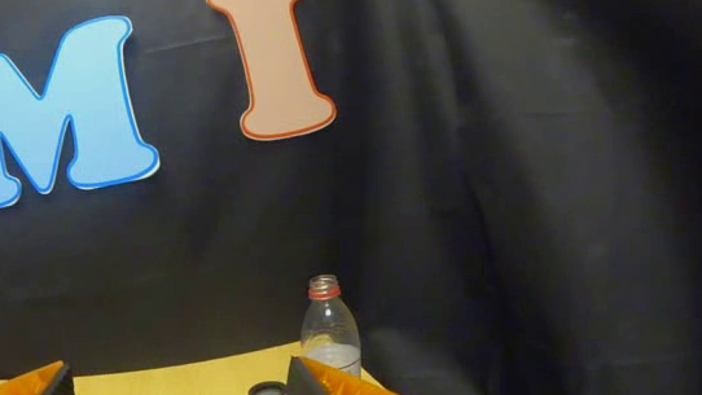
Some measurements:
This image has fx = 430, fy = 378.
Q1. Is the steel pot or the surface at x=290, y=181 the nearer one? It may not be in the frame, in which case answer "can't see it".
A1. can't see it

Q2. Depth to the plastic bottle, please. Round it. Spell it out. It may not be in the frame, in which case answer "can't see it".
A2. Fifteen inches

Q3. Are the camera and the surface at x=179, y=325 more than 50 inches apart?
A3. No

